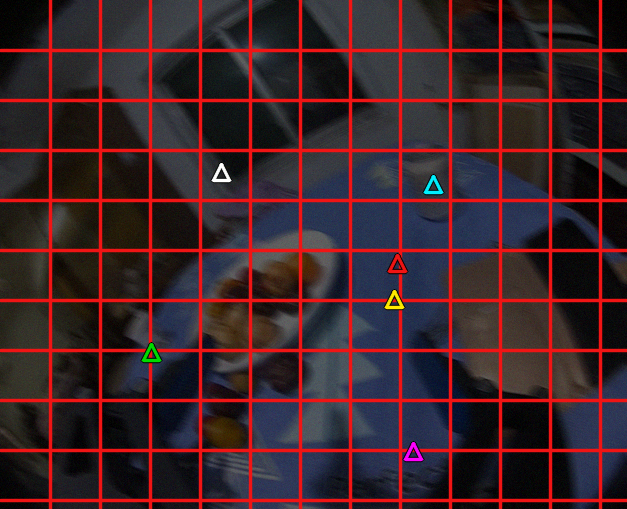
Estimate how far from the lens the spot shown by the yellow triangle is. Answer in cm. 24.0 cm, roughly.
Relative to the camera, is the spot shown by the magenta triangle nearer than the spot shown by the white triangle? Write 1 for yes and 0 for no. 1
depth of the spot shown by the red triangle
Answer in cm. Approximately 27.5 cm.
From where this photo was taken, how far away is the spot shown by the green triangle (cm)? The camera is 44.2 cm from the spot shown by the green triangle.
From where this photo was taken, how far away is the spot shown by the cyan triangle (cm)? Estimated at 25.4 cm.
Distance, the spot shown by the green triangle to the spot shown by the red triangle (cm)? I get 54.3 cm.
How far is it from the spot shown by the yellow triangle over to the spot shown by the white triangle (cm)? Approximately 156.4 cm.
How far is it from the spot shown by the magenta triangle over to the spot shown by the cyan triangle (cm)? 27.4 cm
